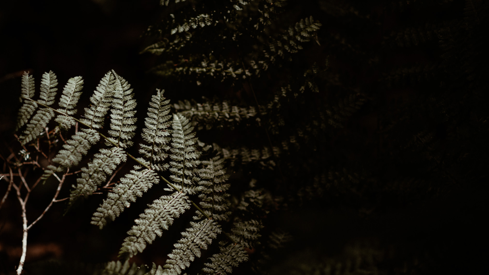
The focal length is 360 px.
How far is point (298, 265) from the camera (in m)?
0.326
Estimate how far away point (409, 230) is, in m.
0.322
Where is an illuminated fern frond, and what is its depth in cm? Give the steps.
Pixel: (137, 175)
Edge pixels: (102, 227), (168, 100)
Size in pixels = sqrt((168 - 102)^2 + (227 - 100)^2) = 143 px
Real size: about 18.0 cm
Depth = focal length * real size / size in pixels = 360 * 18.0 / 143 = 45.3 cm
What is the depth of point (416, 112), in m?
0.483
